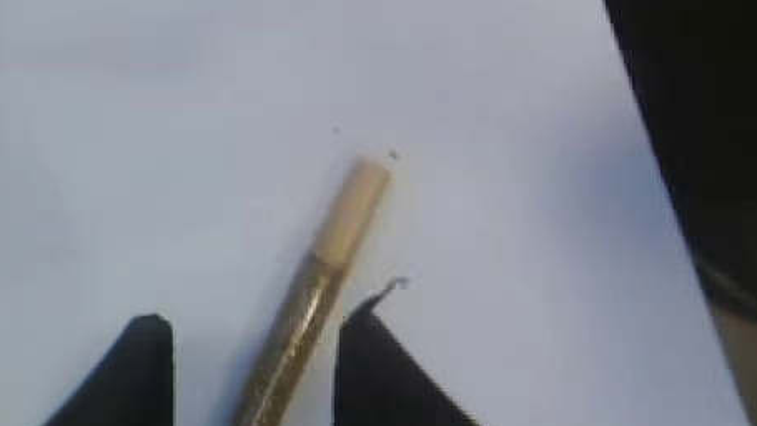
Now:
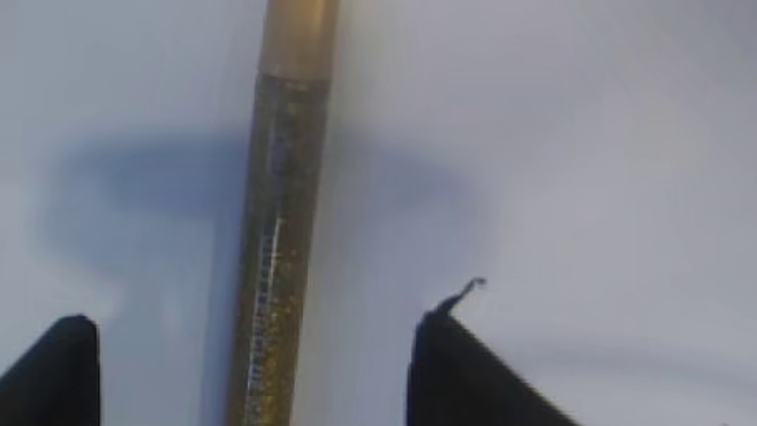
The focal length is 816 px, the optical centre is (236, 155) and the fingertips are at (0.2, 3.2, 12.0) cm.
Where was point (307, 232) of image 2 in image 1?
[304, 361]
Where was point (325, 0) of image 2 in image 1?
[360, 223]
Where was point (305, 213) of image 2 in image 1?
[307, 348]
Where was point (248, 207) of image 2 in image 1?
[273, 331]
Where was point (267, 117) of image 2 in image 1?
[304, 280]
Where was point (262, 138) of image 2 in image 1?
[296, 292]
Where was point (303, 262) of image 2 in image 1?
[295, 380]
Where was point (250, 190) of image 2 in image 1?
[277, 321]
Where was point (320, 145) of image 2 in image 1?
[330, 308]
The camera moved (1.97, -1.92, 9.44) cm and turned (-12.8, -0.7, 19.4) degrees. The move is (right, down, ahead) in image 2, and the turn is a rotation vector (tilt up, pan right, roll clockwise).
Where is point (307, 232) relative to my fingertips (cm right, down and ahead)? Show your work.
Same point in image 1: (304, 361)
Lens distortion: small
With the camera's turn undone = (304, 361) rotated by (12.8, 0.7, -19.4) degrees = (345, 143)
Disparity in y = 143 - 232 = -89 px
Pixels from centre = 143 - 155 = -12 px
Depth = (focal length * move down - pixels from centre * move ahead) / disparity = (816 * (-1.92) - (-12) * 9.44) / (-89) = (-1566.72 - (-113.28)) / (-89) = -1453.44 / (-89) = 16.3 cm
Right of the camera = (x - centre x) * depth / focal length = (307 - 236) * 16.3 / 816 = 1.4 cm
Down from the camera = (y - centre y) * depth / focal length = (232 - 155) * 16.3 / 816 = 1.5 cm
From the fingertips = (right, down, depth) - fingertips = (1.4, 1.5, 16.3) - (0.2, 3.2, 12.0) = (1.2, -1.7, 4.3) cm
Between the fingers? no
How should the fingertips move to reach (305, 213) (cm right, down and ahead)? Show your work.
Same point in image 1: (307, 348)
Lens distortion: small
With the camera's turn undone = (307, 348) rotated by (12.8, 0.7, -19.4) degrees = (344, 131)
Disparity in y = 131 - 213 = -82 px
Pixels from centre = 131 - 155 = -24 px
Depth = (focal length * move down - pixels from centre * move ahead) / disparity = (816 * (-1.92) - (-24) * 9.44) / (-82) = (-1566.72 - (-226.56)) / (-82) = -1340.16 / (-82) = 16.3 cm
Right of the camera = (x - centre x) * depth / focal length = (305 - 236) * 16.3 / 816 = 1.4 cm
Down from the camera = (y - centre y) * depth / focal length = (213 - 155) * 16.3 / 816 = 1.2 cm
From the fingertips = (right, down, depth) - fingertips = (1.4, 1.2, 16.3) - (0.2, 3.2, 12.0) = (1.2, -2.0, 4.3) cm
Between the fingers? no
